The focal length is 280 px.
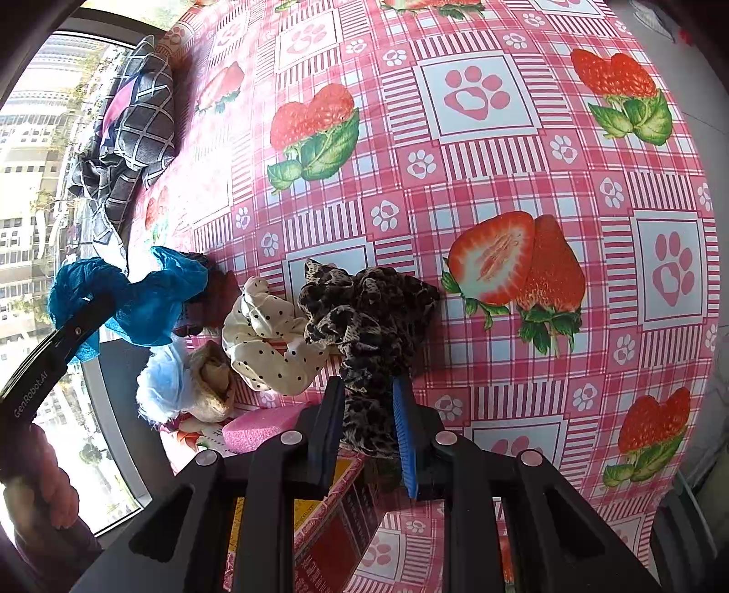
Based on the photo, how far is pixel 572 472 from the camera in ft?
0.454

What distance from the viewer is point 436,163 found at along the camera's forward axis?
0.493ft

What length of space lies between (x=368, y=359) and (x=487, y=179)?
0.122 m

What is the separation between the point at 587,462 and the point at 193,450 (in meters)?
0.320

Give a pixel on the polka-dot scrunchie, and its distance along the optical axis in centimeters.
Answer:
(269,346), 16.4 centimeters

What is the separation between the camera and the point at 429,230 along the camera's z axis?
0.159 meters

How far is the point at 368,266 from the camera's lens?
0.579ft

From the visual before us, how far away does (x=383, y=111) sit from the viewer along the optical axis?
15.5cm

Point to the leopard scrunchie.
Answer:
(364, 314)

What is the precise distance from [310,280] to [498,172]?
12.7cm

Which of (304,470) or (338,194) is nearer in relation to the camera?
(304,470)

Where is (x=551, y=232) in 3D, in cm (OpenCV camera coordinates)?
(10.5, -4.5, 13.2)

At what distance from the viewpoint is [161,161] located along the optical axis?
24.2 centimetres

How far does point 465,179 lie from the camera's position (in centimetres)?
14.6

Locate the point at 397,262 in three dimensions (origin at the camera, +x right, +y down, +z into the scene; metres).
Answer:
(0.018, -0.030, 0.169)

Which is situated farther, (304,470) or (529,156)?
(529,156)

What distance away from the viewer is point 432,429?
81 mm

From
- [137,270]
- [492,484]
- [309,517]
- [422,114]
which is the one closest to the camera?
[492,484]

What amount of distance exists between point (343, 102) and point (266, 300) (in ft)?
0.505
